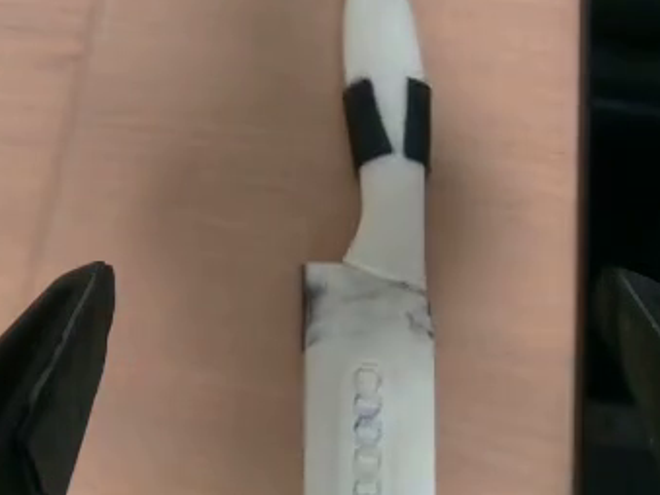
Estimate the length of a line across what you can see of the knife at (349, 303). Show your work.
Physical size ~ 4.5 cm
Opposite edges: (304, 303), (427, 303)
Size in pixels = 427 - 304 = 123 px
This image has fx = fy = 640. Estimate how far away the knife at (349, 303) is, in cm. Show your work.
Distance from the camera = focal length * physical size / size in pixels = 640 * 4.5 / 123 = 23.4 cm
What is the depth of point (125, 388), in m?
0.232
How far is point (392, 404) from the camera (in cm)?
22.2
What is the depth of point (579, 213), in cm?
25.6
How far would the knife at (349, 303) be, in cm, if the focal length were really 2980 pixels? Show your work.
Distance from the camera = focal length * physical size / size in pixels = 2980 * 4.5 / 123 = 109.0 cm
